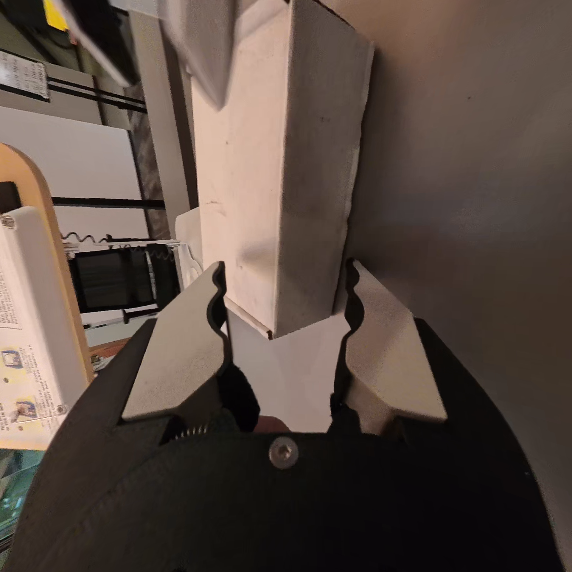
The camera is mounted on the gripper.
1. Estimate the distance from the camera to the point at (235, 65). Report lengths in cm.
11.9 cm
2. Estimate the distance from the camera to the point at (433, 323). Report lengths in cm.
12.0 cm
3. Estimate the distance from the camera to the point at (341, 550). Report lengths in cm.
3.8 cm
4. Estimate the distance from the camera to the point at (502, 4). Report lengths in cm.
8.4 cm
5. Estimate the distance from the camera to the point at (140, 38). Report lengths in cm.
39.1 cm
